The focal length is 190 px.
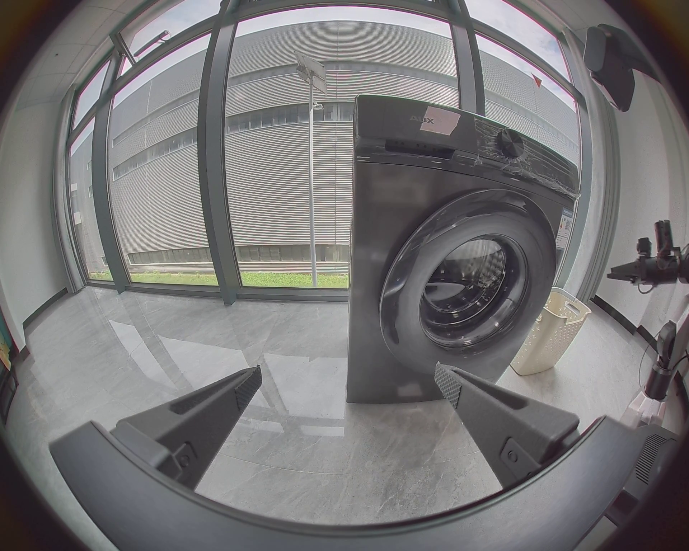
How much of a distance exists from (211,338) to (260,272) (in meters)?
0.546

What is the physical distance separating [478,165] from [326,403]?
78.9 centimetres

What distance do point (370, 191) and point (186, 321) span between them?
4.213 feet

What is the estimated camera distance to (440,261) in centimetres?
34.4

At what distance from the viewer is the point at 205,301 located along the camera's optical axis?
3.776 ft

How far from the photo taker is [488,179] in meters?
0.266

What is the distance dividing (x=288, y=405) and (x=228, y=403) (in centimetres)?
66.1

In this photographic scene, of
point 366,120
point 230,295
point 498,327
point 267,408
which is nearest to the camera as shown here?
point 366,120

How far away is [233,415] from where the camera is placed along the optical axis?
6.7cm

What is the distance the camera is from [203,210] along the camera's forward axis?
86.7cm

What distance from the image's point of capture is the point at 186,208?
996 millimetres

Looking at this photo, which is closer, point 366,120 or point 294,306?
point 366,120

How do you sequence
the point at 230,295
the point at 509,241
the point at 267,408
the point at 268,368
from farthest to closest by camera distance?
the point at 230,295, the point at 268,368, the point at 267,408, the point at 509,241

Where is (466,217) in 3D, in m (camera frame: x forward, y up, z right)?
(0.307, 0.110, 0.230)

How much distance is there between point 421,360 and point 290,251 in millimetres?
972

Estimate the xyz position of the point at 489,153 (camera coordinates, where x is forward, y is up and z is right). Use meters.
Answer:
(0.240, 0.216, 0.255)

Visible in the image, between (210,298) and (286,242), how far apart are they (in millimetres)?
729

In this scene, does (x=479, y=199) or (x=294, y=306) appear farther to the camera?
(x=294, y=306)

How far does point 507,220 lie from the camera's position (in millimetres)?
302

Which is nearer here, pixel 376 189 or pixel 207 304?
pixel 376 189

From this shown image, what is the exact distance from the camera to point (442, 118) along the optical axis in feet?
0.755

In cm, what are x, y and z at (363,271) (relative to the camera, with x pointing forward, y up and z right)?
(35.8, 0.8, 3.6)

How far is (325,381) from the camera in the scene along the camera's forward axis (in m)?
0.671
